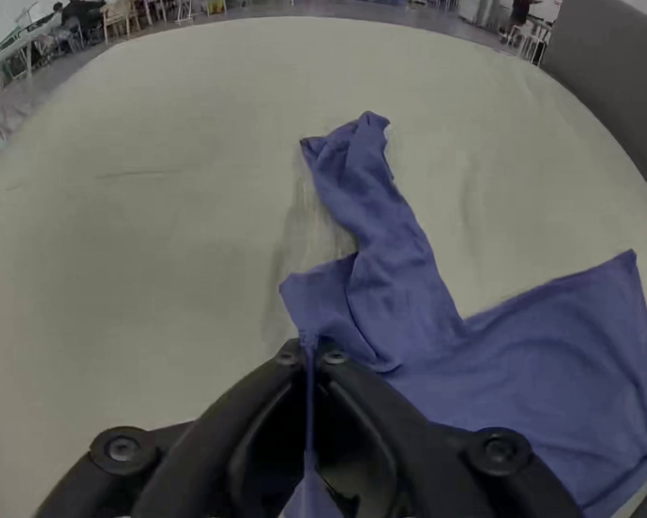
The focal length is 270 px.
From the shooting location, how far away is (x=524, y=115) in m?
0.410

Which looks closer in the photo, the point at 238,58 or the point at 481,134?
the point at 481,134

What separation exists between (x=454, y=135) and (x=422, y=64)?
0.309 meters

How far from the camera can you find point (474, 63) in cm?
54.7

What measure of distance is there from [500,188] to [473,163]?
5.0 cm

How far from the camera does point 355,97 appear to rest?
0.370m

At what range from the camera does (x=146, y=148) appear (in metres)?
0.292

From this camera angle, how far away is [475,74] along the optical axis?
1.632 feet

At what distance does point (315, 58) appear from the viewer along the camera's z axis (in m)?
0.455

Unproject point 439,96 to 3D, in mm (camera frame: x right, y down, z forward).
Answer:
(219, -289, 399)

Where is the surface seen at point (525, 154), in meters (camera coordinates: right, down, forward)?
(0.339, -0.158, 0.338)

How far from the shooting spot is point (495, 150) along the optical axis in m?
0.332

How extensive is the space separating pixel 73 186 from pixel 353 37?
2.428ft

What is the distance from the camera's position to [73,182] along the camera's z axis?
0.258 meters

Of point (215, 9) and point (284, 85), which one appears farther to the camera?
point (215, 9)

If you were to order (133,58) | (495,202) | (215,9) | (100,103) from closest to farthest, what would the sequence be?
(495,202)
(100,103)
(133,58)
(215,9)

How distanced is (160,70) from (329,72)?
0.405 meters

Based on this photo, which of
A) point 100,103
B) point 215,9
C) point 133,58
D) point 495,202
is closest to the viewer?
point 495,202

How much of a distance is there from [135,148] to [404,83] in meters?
0.472

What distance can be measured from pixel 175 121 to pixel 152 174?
12.1 centimetres

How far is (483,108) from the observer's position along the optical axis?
397 millimetres

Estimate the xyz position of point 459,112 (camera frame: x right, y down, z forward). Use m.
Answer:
(0.240, -0.243, 0.376)
